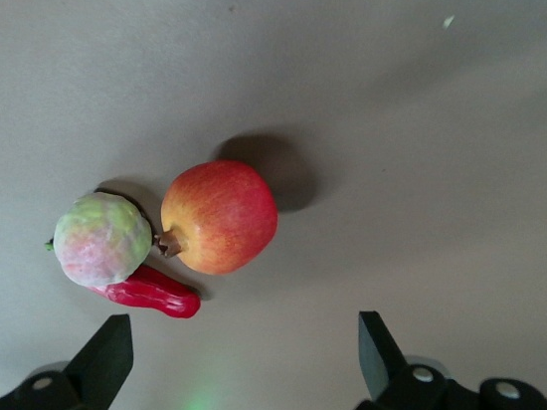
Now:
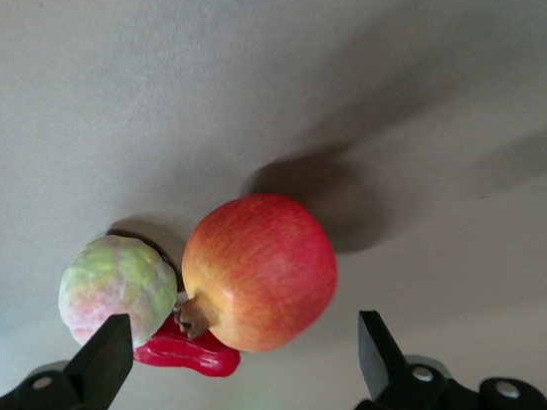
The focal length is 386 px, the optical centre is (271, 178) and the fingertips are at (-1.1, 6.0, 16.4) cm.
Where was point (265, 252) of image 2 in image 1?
[224, 196]
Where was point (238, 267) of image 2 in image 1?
[204, 206]
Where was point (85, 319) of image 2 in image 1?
[77, 255]
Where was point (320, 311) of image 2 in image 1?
[263, 245]
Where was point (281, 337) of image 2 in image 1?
[233, 260]
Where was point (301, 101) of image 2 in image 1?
[257, 92]
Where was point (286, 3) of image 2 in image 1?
[249, 21]
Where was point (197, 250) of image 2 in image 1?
[174, 195]
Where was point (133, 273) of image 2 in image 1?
[118, 221]
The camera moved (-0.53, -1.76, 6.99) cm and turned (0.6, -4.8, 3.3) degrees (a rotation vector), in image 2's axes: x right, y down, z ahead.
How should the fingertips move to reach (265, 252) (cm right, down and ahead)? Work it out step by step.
Match in image 1: (224, 196)
Lens distortion: small
Without the rotation = (224, 196) rotated by (-0.6, 4.8, -3.3) degrees = (258, 202)
Disparity in y = 202 - 252 = -50 px
Pixels from centre = 202 - 178 = 24 px
Depth = (focal length × move down - pixels from centre × move ahead) / disparity = (386 × (-1.76) - 24 × 6.99) / (-50) = (-679.36 - 167.76) / (-50) = -847.12 / (-50) = 16.9 cm
Right of the camera = (x - centre x) × depth / focal length = (265 - 271) × 16.9 / 386 = -0.3 cm
Down from the camera = (y - centre y) × depth / focal length = (252 - 178) × 16.9 / 386 = 3.2 cm
From the fingertips = (right, down, depth) - fingertips = (-0.3, 3.2, 16.9) - (-1.1, 6.0, 16.4) = (0.8, -2.8, 0.5) cm
Would the fingertips close on that exact spot? no
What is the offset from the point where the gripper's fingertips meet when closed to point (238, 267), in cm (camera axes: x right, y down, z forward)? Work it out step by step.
Match in image 1: (204, 206)
Lens distortion: small
Without the rotation = (204, 206) rotated by (-0.6, 4.8, -3.3) degrees = (239, 213)
Disparity in y = 213 - 267 = -54 px
Pixels from centre = 213 - 178 = 35 px
Depth = (focal length × move down - pixels from centre × move ahead) / disparity = (386 × (-1.76) - 35 × 6.99) / (-54) = (-679.36 - 244.65) / (-54) = -924.01 / (-54) = 17.1 cm
Right of the camera = (x - centre x) × depth / focal length = (238 - 271) × 17.1 / 386 = -1.5 cm
Down from the camera = (y - centre y) × depth / focal length = (267 - 178) × 17.1 / 386 = 3.9 cm
From the fingertips = (right, down, depth) - fingertips = (-1.5, 3.9, 17.1) - (-1.1, 6.0, 16.4) = (-0.4, -2.1, 0.7) cm
Would the fingertips close on that exact spot? no
